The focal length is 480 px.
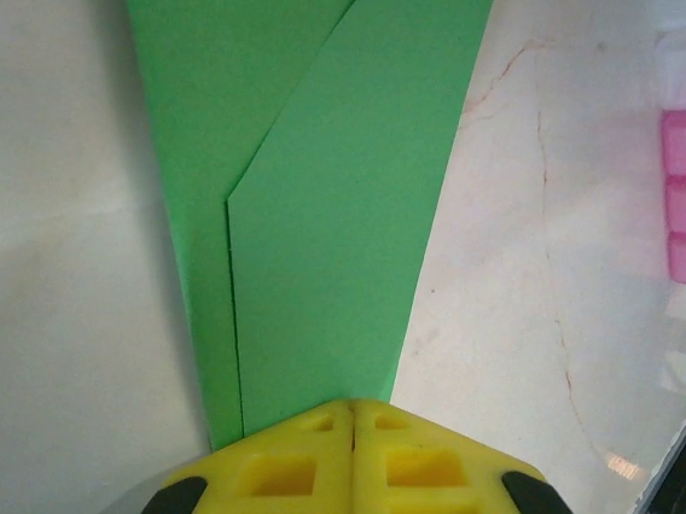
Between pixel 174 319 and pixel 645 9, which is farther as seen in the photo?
pixel 645 9

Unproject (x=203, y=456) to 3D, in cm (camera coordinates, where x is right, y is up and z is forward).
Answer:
(-2.2, -3.2, 7.6)

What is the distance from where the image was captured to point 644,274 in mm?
194

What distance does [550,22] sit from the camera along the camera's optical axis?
11.8 cm

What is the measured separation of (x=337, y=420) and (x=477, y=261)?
0.180 ft

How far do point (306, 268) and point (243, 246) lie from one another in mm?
12

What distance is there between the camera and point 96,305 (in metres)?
0.062

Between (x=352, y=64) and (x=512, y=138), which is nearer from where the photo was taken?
(x=352, y=64)

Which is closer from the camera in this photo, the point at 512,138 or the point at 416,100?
the point at 416,100

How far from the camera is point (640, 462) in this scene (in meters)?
0.240

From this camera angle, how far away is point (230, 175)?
0.222ft

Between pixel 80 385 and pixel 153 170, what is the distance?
0.098ft

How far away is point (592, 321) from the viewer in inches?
6.60

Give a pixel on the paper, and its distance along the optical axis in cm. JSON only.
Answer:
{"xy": [323, 202], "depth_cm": 7.9}

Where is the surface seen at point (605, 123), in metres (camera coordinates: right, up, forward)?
(0.083, 0.042, 0.148)

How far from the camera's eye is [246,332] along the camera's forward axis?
7.4 cm

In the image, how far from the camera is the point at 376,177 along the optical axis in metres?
0.085

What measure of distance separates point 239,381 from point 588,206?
12.5 cm
